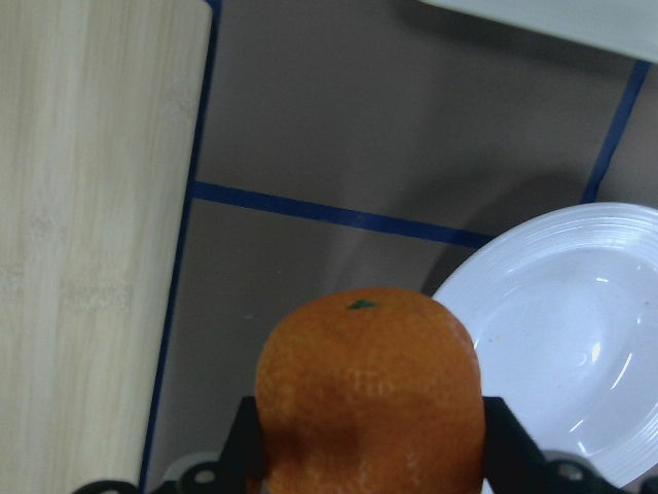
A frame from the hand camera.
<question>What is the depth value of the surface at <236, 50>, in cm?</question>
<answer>About 25 cm</answer>
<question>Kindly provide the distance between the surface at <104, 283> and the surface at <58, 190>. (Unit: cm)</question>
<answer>About 6 cm</answer>
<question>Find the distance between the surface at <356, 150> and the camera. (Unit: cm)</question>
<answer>About 27 cm</answer>
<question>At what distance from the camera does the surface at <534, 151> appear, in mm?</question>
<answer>About 283 mm</answer>
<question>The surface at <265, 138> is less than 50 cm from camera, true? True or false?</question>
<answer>True</answer>
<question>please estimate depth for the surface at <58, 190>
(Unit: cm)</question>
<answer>About 25 cm</answer>
